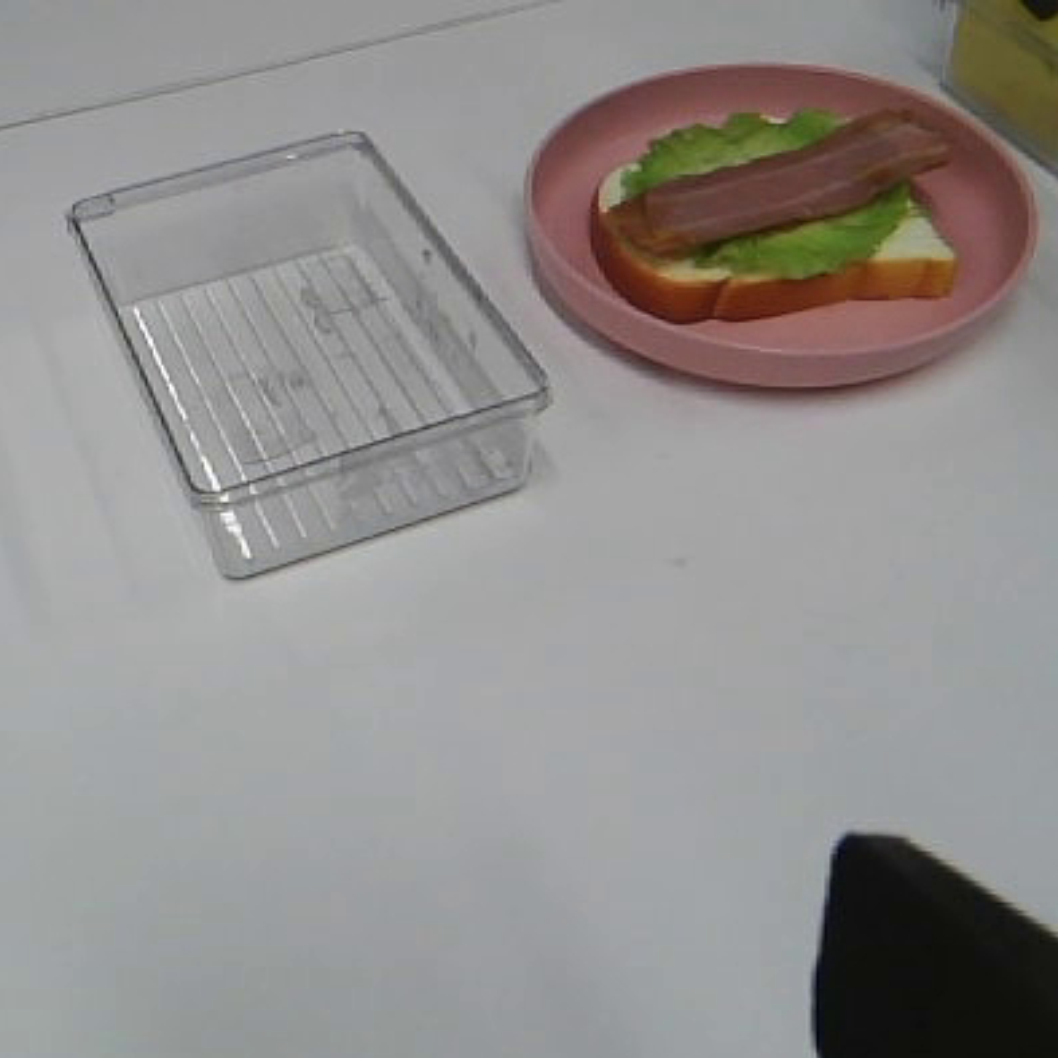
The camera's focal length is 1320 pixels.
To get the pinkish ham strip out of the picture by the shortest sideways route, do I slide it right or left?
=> Right
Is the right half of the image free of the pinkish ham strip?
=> No
